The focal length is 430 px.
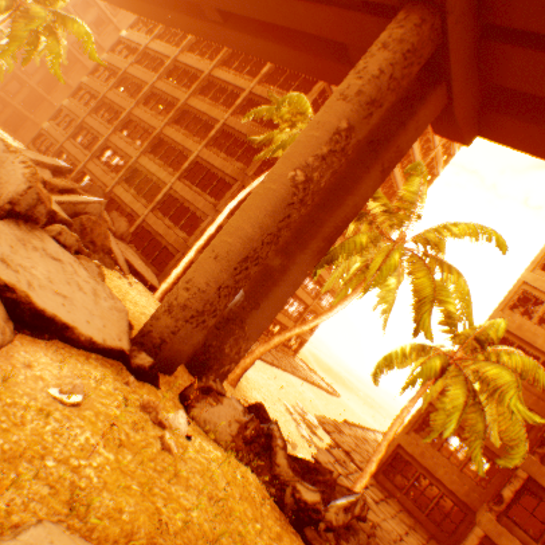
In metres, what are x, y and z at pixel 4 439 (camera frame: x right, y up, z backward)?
(-3.67, -2.26, -5.81)

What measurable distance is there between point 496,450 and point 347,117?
20.5 m

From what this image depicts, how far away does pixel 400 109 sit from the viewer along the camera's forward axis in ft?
49.5

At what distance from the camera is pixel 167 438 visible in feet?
26.6

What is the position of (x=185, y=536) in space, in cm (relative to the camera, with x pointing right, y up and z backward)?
(-125, -369, -625)

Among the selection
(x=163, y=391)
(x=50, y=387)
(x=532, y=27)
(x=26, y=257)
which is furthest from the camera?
(x=532, y=27)

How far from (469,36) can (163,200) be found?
21599 mm

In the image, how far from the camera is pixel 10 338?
7.88 metres

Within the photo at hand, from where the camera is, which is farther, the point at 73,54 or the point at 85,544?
the point at 73,54

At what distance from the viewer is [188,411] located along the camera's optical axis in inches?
443

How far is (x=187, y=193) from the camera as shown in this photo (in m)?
29.1

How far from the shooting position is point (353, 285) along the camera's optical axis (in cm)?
1813

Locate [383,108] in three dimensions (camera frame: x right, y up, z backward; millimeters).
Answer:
(3384, 5131, -13214)

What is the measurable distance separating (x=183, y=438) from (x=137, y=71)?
121ft

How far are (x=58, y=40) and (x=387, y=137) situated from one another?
20.2 meters

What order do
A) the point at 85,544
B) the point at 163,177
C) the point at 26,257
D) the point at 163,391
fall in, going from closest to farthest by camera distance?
the point at 85,544, the point at 26,257, the point at 163,391, the point at 163,177

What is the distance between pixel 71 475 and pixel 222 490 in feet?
10.8

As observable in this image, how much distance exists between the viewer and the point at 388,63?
1245cm

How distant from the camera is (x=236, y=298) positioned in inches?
592

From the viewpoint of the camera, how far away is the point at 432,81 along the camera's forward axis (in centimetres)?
1501

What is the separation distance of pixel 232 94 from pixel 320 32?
15.7 metres

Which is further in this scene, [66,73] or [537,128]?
[66,73]

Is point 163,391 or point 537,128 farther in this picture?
point 537,128
